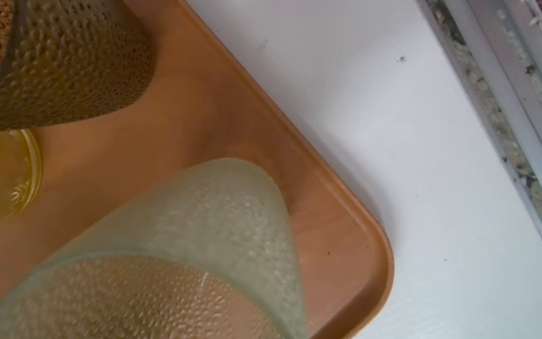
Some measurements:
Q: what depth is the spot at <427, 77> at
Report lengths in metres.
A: About 0.18 m
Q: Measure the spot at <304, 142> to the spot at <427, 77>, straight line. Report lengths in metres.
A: About 0.07 m
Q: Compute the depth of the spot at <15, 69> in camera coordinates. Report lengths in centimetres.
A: About 12 cm
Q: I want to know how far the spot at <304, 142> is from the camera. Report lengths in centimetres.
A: About 19 cm
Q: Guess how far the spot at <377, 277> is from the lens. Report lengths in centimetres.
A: About 19 cm
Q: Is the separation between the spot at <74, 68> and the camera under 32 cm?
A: Yes
